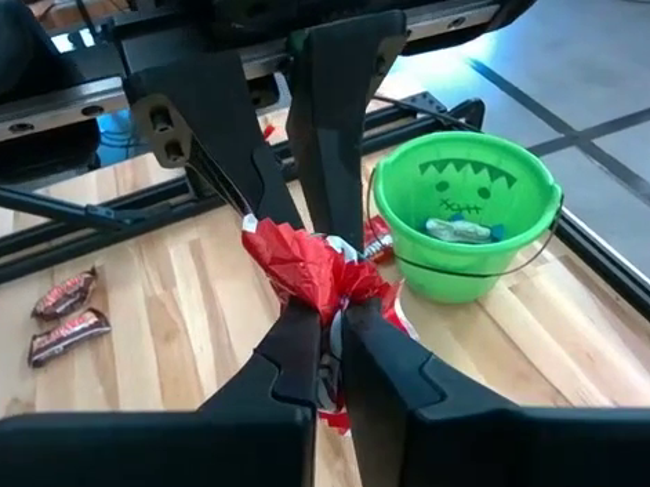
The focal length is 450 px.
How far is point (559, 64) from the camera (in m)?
2.264
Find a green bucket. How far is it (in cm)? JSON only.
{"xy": [465, 207], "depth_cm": 52.8}
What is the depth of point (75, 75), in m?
0.127
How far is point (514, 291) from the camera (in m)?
0.499
